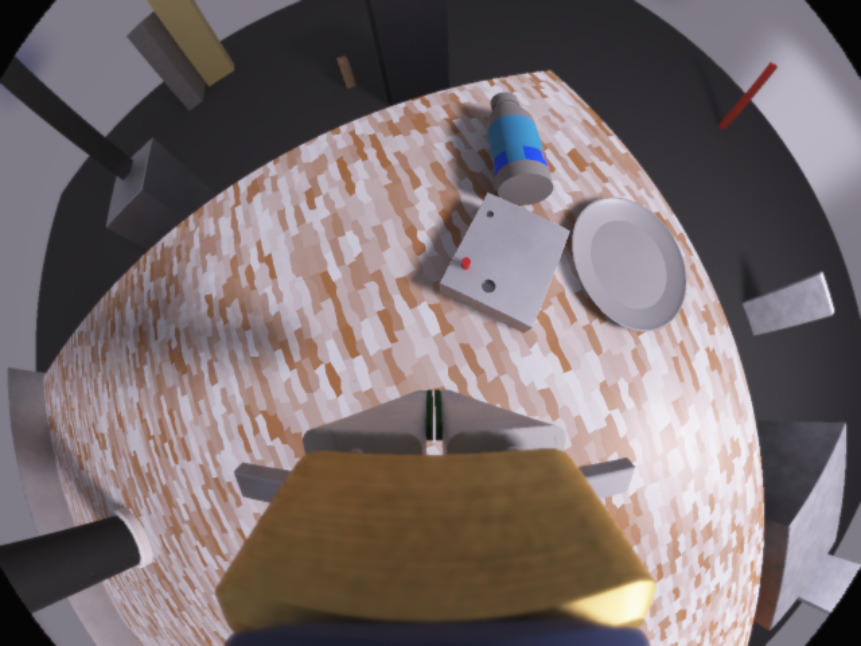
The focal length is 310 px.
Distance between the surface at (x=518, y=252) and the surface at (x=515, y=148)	4 in
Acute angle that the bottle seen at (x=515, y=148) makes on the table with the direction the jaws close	89°
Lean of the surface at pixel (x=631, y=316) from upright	69°
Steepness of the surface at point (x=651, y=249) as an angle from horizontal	1°
